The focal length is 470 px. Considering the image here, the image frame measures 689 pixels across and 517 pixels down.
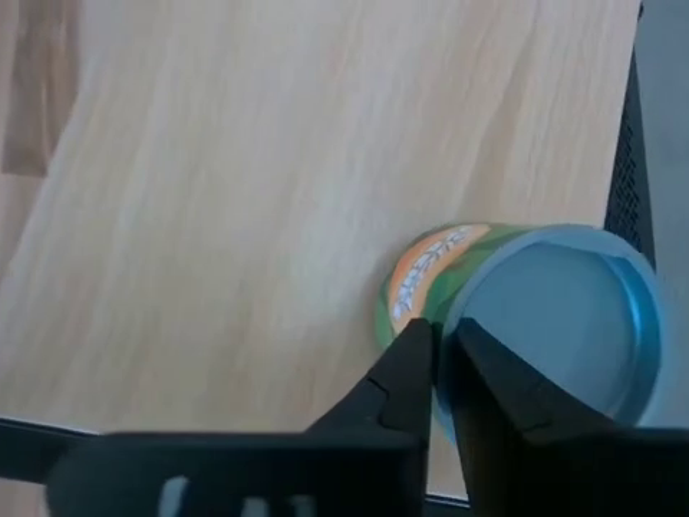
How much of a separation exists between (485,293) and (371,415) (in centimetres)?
6.5

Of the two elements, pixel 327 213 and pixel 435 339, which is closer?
pixel 435 339

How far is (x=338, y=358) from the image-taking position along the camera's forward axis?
157 mm

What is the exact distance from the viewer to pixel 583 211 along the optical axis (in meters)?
0.179

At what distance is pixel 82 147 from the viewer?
0.152 meters

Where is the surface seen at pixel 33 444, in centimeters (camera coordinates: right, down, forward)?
(-8.9, 5.3, 14.1)

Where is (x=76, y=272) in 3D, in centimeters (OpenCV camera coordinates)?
(-8.0, 0.4, 14.7)

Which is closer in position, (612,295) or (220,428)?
(612,295)

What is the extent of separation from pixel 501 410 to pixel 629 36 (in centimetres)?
20.5

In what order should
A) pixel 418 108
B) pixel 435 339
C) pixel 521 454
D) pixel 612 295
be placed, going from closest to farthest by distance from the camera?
1. pixel 521 454
2. pixel 435 339
3. pixel 612 295
4. pixel 418 108

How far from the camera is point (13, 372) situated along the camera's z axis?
14.1cm

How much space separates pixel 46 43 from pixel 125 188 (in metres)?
0.210

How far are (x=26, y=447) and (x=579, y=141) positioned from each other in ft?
0.716

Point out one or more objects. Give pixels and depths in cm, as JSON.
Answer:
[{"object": "green peach label", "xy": [470, 269], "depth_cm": 10.6}, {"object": "can", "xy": [421, 280], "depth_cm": 12.7}]

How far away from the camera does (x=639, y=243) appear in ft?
2.110

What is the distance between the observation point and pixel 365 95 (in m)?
0.170

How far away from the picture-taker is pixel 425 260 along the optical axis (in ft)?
0.434

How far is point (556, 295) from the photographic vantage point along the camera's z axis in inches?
4.65
